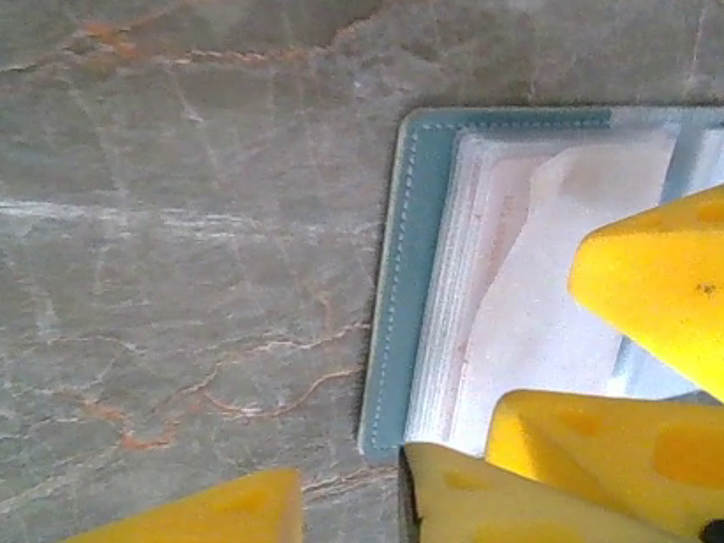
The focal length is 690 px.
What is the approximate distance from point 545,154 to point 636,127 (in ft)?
0.109

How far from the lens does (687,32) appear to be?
179 mm

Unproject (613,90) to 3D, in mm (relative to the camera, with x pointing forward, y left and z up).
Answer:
(180, -66, 47)

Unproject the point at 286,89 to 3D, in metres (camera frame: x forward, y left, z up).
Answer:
(0.146, 0.016, 0.039)

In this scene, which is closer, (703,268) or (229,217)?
(703,268)

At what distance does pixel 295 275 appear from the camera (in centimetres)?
17.2

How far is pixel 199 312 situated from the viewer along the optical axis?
0.547 ft

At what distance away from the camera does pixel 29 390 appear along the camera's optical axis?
6.31 inches

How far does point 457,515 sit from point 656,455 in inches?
1.09

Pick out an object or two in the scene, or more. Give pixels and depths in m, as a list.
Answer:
- pale pinkish sheet (543, 275): 0.183 m

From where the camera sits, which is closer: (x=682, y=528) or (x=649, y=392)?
(x=682, y=528)

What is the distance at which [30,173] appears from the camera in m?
0.135

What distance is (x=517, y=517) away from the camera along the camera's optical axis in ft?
0.242

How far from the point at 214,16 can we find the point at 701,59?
0.433ft

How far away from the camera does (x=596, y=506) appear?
7.5cm

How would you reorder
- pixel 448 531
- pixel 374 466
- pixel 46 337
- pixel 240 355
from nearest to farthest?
pixel 448 531
pixel 46 337
pixel 240 355
pixel 374 466

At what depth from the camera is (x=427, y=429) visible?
20.6 cm

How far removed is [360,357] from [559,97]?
8.6 centimetres
